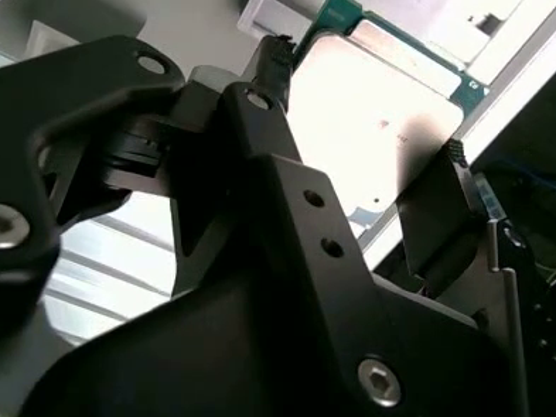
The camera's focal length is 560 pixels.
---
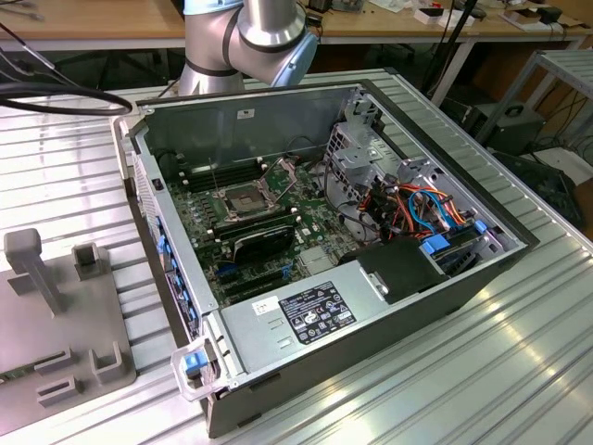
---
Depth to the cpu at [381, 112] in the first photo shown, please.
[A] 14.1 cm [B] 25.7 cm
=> [A] 14.1 cm
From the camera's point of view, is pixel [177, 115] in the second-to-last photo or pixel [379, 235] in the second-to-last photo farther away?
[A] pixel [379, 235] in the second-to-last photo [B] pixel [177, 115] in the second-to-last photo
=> [A] pixel [379, 235] in the second-to-last photo
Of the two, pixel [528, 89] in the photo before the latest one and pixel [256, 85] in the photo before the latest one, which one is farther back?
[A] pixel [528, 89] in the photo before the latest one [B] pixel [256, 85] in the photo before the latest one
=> [A] pixel [528, 89] in the photo before the latest one
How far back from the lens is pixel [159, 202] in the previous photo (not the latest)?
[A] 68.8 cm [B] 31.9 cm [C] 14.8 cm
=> [B] 31.9 cm
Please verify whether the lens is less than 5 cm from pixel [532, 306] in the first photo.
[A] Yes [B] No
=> [B] No
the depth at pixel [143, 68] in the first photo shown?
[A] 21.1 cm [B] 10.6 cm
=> [B] 10.6 cm
